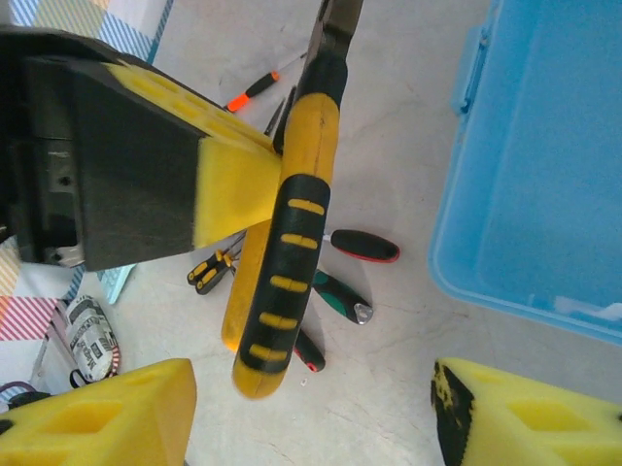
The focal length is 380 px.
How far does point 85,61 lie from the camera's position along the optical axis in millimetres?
104

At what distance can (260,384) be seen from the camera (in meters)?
0.094

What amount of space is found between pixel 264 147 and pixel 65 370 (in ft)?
2.334

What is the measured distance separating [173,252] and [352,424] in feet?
0.856

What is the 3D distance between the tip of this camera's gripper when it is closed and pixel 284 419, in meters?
0.297

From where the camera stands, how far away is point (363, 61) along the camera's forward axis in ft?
1.230

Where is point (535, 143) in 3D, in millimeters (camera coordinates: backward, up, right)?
(-264, 64, 160)

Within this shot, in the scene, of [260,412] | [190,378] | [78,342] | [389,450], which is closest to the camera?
[190,378]

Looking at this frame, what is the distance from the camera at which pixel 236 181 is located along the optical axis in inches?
4.41

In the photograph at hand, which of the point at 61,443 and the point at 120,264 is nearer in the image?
the point at 61,443

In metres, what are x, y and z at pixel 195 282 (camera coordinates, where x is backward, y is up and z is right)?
(-0.445, -0.056, -0.129)

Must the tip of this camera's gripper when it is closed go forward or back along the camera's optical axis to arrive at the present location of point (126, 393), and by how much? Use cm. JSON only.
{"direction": "back", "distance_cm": 2.1}

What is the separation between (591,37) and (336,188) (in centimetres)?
21.7

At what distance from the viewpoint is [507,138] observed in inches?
10.80

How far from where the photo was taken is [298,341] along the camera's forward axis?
34.2 cm

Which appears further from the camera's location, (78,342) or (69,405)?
(78,342)

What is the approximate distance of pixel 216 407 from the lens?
41.2 centimetres

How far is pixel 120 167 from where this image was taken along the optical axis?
101mm

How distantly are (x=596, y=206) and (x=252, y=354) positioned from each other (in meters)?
0.245

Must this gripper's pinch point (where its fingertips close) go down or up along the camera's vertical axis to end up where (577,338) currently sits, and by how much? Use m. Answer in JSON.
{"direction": "down", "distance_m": 0.029}

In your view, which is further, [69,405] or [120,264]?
[120,264]

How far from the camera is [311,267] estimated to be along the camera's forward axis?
0.096 m

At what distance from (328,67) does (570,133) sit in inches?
8.70

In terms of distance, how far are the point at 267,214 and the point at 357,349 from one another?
8.96 inches

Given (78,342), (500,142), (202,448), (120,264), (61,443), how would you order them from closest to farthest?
1. (61,443)
2. (120,264)
3. (500,142)
4. (202,448)
5. (78,342)

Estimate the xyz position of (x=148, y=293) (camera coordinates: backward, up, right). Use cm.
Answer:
(-53.3, -8.3, -22.2)

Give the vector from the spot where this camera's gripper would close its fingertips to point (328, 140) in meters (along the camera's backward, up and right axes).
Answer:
(-0.012, 0.061, 0.005)
